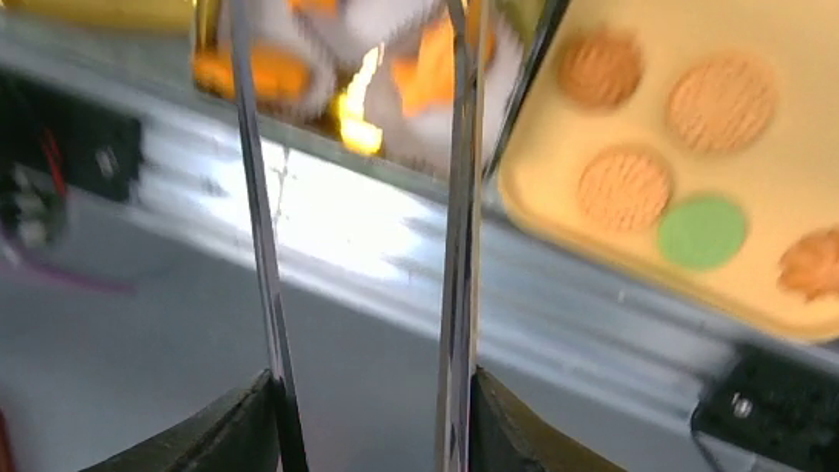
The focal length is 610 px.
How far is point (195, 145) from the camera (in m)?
0.400
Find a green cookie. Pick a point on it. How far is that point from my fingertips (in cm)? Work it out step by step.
Where the fingertips would meet: pixel (374, 385), depth ≈ 14.9 cm
Green cookie: pixel (699, 236), depth ≈ 33.4 cm
Forward = object depth - fingertip depth = 33.4 - 14.9 = 18.5 cm
Right of the fingertips ≈ 17.4 cm
Down from the fingertips ≈ -6.0 cm
Straight-line distance = √(forward² + right² + down²) = √(18.5² + 17.4² + (-6.0)²) = 26.1 cm
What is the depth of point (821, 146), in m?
0.304
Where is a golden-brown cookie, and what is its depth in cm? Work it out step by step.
Location: (724, 102)
Edges: (683, 76), (762, 132)
Size in the image = √((762 - 683)² + (132 - 76)²) = 97 px
Actual size ≈ 4.8 cm
Depth = focal length · actual size / size in the image = 610 · 4.8 / 97 = 30.2 cm
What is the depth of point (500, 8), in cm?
29.4
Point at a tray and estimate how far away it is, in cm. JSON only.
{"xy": [792, 6], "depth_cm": 28.0}
